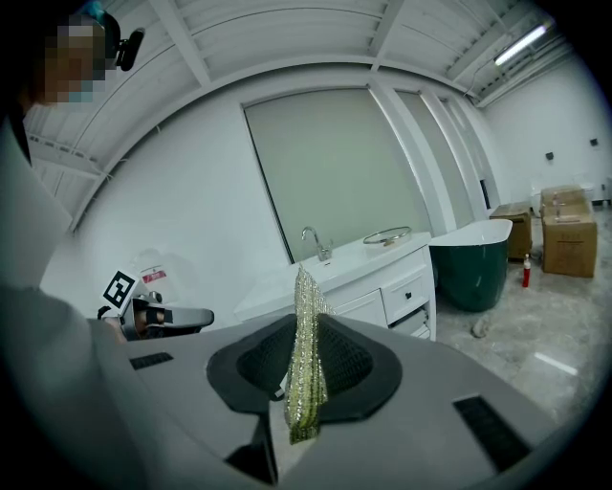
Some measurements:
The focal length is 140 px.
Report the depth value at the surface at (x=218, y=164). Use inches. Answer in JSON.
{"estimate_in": 39.5}
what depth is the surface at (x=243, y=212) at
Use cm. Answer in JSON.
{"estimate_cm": 102.7}
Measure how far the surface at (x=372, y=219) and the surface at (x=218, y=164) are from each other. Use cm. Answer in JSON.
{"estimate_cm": 144.4}
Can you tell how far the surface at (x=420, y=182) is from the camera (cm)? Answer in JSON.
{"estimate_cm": 130.1}
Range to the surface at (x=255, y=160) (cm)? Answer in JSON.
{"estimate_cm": 105.4}
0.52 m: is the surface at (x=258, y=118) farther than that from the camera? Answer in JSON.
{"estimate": true}
